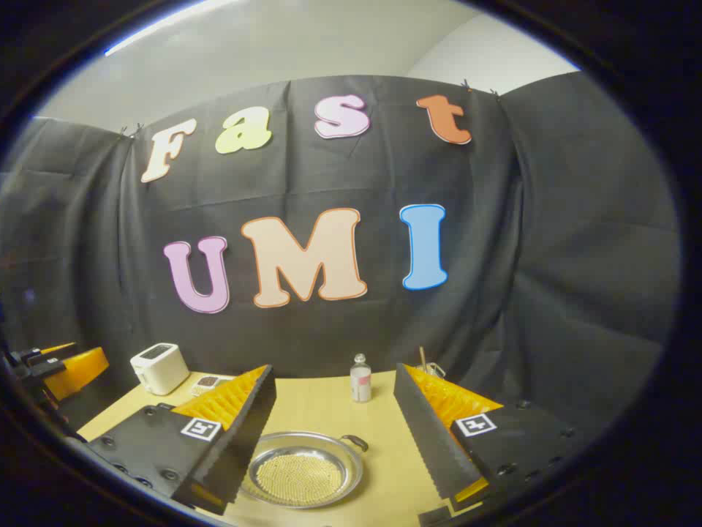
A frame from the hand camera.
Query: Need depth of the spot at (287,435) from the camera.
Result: 0.417 meters
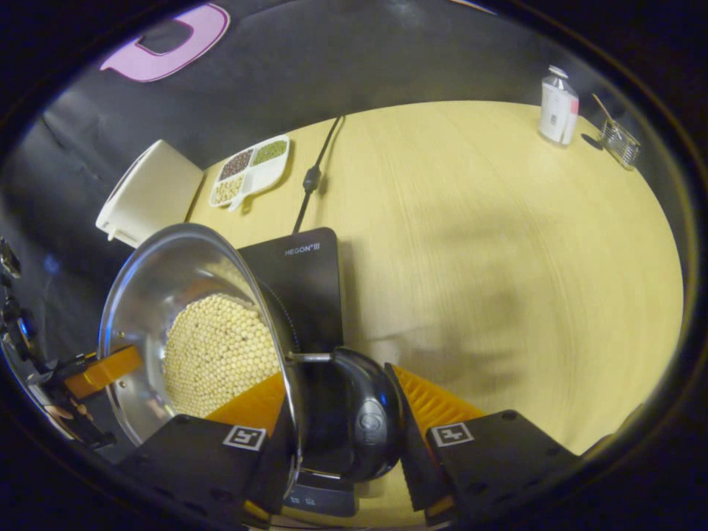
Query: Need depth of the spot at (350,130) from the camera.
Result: 0.347 meters
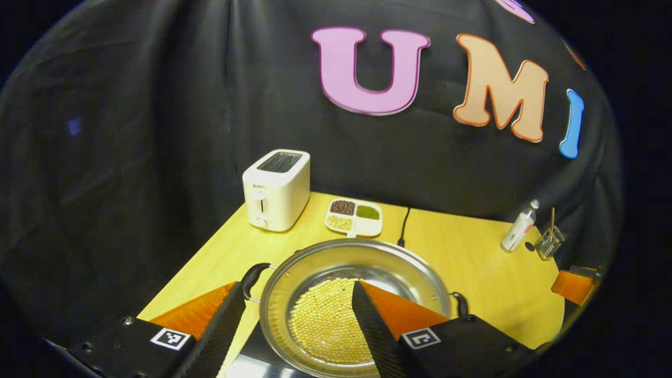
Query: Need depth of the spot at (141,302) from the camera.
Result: 0.368 meters
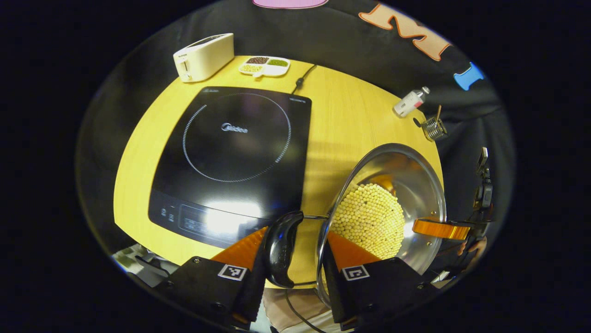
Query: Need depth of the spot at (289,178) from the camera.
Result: 0.228 meters
